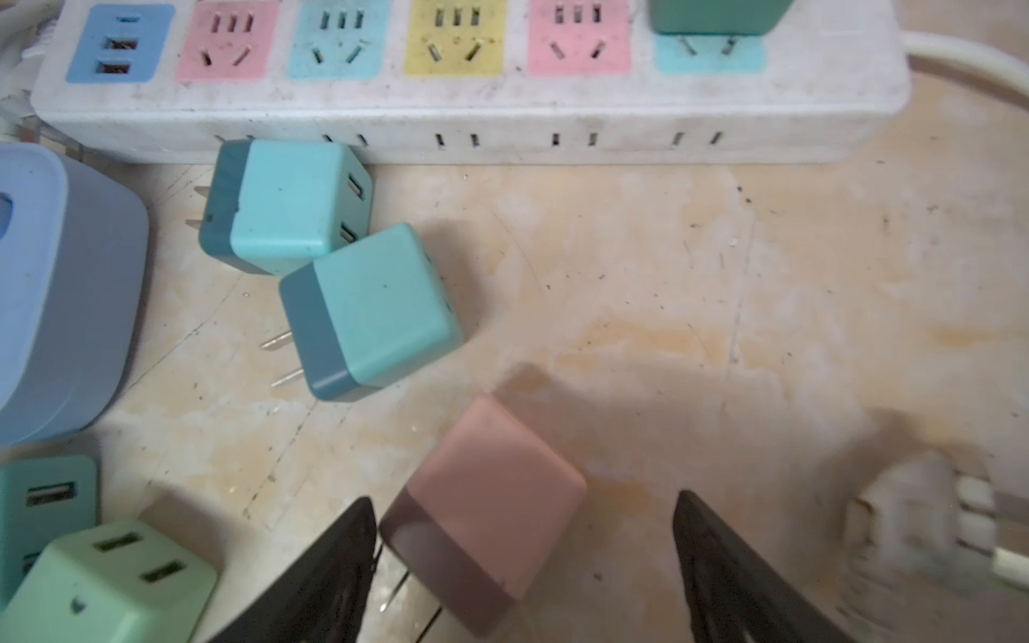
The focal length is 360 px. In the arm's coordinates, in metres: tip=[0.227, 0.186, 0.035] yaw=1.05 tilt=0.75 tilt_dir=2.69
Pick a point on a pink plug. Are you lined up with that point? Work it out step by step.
Pink plug: pixel (485, 513)
Going straight down, the gripper lands at: (517, 518)
Offset right in the image ~ -0.008 m
Offset up in the image ~ 0.001 m
Image right, in the arm's axes = (cos(yaw), sin(yaw)) = (cos(1.05), sin(1.05)) = (0.498, 0.867)
Image up, in the arm's axes = (-sin(yaw), cos(yaw)) = (-0.867, 0.498)
Move = offset right * image right + offset up * image up = -0.008 * (0.498, 0.867) + 0.001 * (-0.867, 0.498) = (-0.005, -0.006) m
Target = tip + move = (0.227, 0.186) + (-0.005, -0.006) = (0.222, 0.180) m
Length of the move = sqrt((-0.005)**2 + (-0.006)**2) = 0.008 m
Lined up (within 0.02 m)? 0.008 < 0.02, so yes
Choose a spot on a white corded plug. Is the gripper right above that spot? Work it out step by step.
White corded plug: pixel (919, 517)
Going straight down, the gripper lands at: (517, 518)
Offset right in the image ~ 0.104 m
Offset up in the image ~ -0.001 m
Image right, in the arm's axes = (cos(yaw), sin(yaw)) = (cos(1.05), sin(1.05)) = (0.498, 0.867)
Image up, in the arm's axes = (-sin(yaw), cos(yaw)) = (-0.867, 0.498)
Move = offset right * image right + offset up * image up = 0.104 * (0.498, 0.867) + (-0.001) * (-0.867, 0.498) = (0.053, 0.090) m
Target = tip + move = (0.227, 0.186) + (0.053, 0.090) = (0.280, 0.276) m
Length of the move = sqrt(0.053**2 + 0.090**2) = 0.104 m
Lined up (within 0.02 m)? 0.104 >= 0.02, so no
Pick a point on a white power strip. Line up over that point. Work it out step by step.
White power strip: pixel (472, 111)
Going straight down, the gripper lands at: (517, 518)
Offset right in the image ~ -0.012 m
Offset up in the image ~ 0.114 m
Image right, in the arm's axes = (cos(yaw), sin(yaw)) = (cos(1.05), sin(1.05)) = (0.498, 0.867)
Image up, in the arm's axes = (-sin(yaw), cos(yaw)) = (-0.867, 0.498)
Move = offset right * image right + offset up * image up = -0.012 * (0.498, 0.867) + 0.114 * (-0.867, 0.498) = (-0.105, 0.046) m
Target = tip + move = (0.227, 0.186) + (-0.105, 0.046) = (0.122, 0.232) m
Length of the move = sqrt((-0.105)**2 + 0.046**2) = 0.115 m
Lined up to begin with (within 0.02 m)? 0.115 >= 0.02, so no
